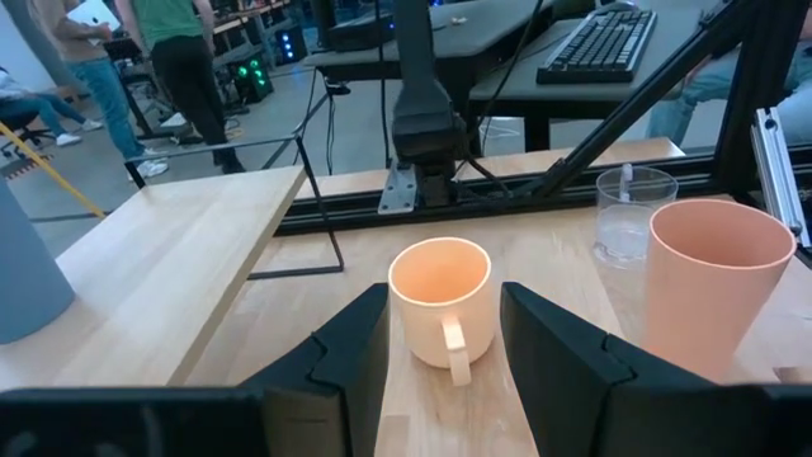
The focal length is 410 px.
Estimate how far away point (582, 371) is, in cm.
6.6
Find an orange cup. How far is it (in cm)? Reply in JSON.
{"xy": [720, 245], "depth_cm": 29.1}
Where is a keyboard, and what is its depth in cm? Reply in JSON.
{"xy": [596, 56], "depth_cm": 71.9}
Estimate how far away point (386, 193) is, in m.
0.605
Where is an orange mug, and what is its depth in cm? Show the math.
Pixel: (440, 287)
Edge pixels: (434, 239), (456, 385)
Span in the image = √((456 − 434)² + (385 − 239)²) = 148 px
Real span ≈ 12.6 cm
Distance = focal length × real span ÷ span in the image = 410 × 12.6 ÷ 148 = 34.9 cm
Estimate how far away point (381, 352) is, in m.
0.087
